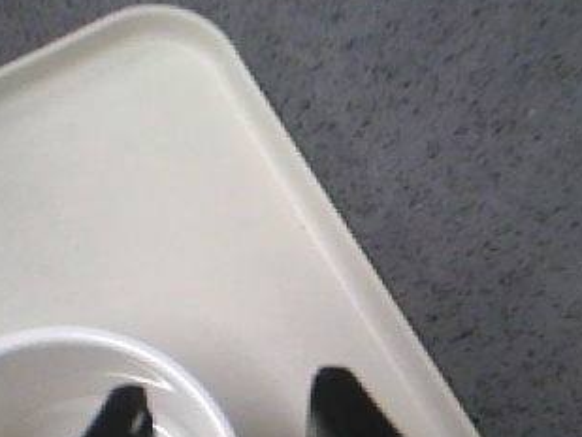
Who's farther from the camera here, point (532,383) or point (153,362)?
Point (532,383) is the more distant one.

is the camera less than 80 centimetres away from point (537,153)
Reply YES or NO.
YES

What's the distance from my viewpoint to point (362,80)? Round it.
The depth is 37 centimetres.

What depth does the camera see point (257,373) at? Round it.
Looks like 32 centimetres.

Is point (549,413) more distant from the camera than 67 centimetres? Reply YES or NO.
NO

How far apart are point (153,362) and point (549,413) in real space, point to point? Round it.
Estimated: 16 centimetres.

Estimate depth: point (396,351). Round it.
Its depth is about 33 centimetres.

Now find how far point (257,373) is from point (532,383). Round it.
Approximately 10 centimetres.

